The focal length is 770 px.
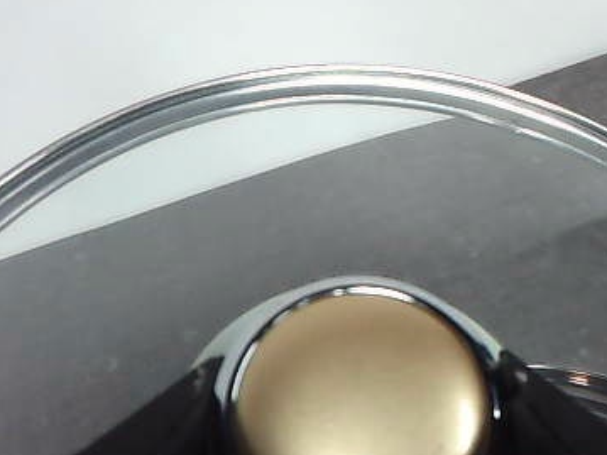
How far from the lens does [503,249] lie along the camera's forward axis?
69.2cm

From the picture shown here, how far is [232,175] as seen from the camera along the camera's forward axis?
2.766 feet

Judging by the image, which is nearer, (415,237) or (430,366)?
(430,366)

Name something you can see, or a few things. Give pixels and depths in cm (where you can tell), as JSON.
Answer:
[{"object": "lid", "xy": [315, 105]}, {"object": "table", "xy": [315, 225], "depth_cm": 76.0}]

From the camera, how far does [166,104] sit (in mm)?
195

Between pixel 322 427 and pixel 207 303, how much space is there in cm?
59.5

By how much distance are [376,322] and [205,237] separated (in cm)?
66.4

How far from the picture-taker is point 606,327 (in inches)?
23.71

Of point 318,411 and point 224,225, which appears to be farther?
point 224,225

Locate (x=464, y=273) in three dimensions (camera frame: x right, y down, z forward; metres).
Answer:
(0.143, 0.041, 0.676)

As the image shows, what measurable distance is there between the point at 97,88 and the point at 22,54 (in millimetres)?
69

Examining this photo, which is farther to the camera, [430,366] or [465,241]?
[465,241]

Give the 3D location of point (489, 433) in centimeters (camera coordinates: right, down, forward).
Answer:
(2.7, 3.0, 11.1)

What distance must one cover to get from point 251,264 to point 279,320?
61.3 cm

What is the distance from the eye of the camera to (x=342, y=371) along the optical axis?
0.114m

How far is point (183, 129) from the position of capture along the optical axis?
19.7 cm

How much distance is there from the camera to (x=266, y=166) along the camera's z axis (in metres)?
0.852

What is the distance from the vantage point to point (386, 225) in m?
0.743
